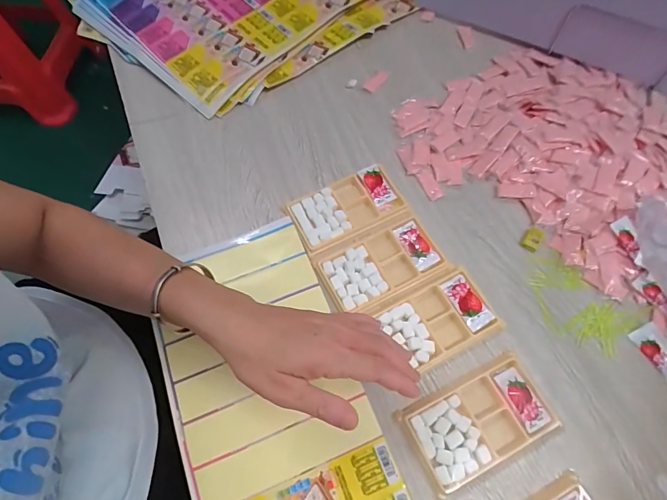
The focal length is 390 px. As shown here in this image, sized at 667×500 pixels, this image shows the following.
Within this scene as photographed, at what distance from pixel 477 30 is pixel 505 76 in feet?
0.399

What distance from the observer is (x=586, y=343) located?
410 millimetres

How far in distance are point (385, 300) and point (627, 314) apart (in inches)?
10.24

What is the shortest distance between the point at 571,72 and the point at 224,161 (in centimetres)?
52.5

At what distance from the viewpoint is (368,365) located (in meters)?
0.293

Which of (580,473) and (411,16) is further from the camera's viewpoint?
(411,16)

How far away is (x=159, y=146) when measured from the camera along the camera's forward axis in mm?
521

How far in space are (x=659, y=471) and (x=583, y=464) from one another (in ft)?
0.217

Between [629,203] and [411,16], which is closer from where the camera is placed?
[629,203]

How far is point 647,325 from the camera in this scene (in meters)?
0.413

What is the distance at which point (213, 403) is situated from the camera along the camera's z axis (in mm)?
377

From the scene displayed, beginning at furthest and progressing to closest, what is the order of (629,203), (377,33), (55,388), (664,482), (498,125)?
(377,33), (498,125), (629,203), (664,482), (55,388)

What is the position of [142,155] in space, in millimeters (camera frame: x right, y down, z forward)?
(-248, -124, 513)

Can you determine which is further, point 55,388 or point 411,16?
point 411,16

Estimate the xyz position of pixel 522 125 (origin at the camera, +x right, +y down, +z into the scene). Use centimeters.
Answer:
(24.4, -16.1, 51.1)

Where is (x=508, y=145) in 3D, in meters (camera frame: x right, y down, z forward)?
(0.221, -0.132, 0.500)

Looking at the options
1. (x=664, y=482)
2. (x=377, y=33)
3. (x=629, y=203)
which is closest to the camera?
(x=664, y=482)

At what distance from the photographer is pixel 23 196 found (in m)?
0.328

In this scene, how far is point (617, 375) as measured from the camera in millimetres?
396

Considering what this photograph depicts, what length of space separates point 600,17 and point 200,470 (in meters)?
0.801

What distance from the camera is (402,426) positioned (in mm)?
364

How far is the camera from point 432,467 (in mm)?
350

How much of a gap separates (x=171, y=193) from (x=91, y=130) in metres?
1.268
